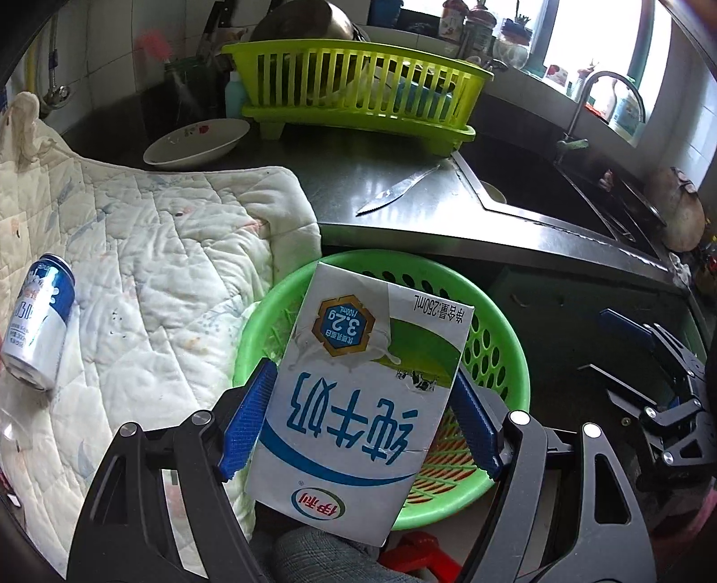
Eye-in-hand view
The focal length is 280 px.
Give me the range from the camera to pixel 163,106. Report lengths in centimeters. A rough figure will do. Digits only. 39
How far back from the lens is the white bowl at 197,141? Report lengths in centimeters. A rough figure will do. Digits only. 38
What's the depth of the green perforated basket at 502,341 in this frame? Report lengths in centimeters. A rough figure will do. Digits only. 26
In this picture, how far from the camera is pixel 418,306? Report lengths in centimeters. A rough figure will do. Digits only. 10
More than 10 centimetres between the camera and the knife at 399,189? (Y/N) Y
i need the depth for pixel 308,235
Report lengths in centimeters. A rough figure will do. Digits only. 26
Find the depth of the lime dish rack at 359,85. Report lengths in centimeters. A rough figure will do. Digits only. 33
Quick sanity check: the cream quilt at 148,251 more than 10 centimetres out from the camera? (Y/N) Y
